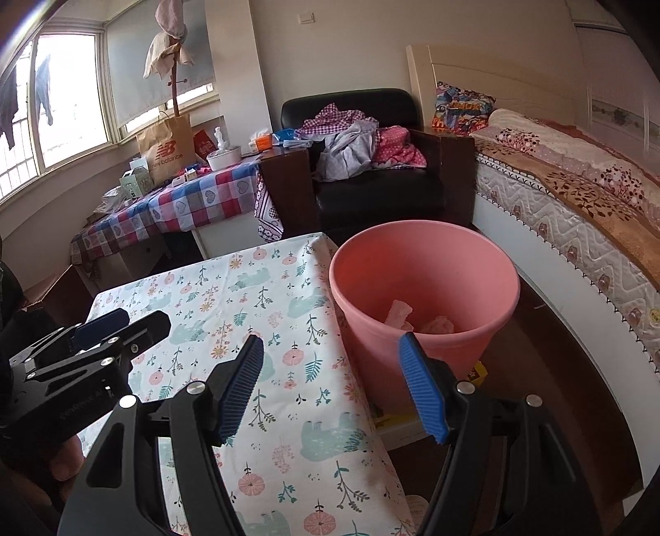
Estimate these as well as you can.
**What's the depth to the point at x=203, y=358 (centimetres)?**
Close to 26.6 cm.

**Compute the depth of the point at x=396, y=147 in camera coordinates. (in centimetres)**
109.6 cm or so.

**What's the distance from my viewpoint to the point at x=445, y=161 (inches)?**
37.2 in from the camera.

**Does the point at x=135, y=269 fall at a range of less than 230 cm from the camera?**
yes

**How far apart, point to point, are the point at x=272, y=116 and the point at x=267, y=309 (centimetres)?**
Approximately 152.2 cm.

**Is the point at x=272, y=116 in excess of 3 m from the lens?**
no

